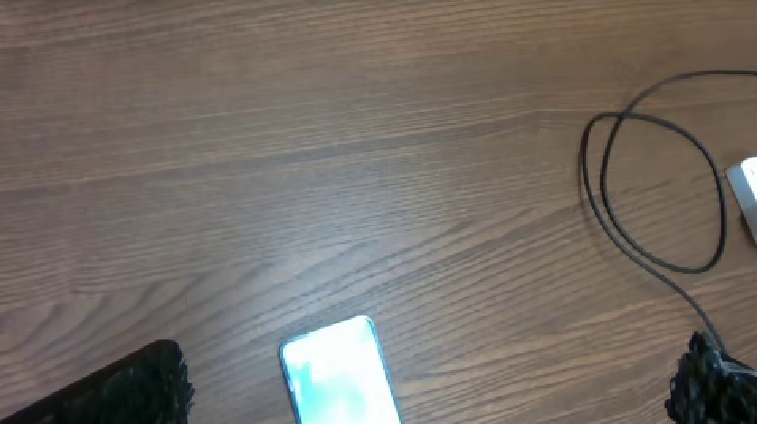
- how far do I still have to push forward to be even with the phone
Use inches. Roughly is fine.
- 9 inches.
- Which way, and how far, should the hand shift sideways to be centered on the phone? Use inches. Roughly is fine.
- 3 inches left.
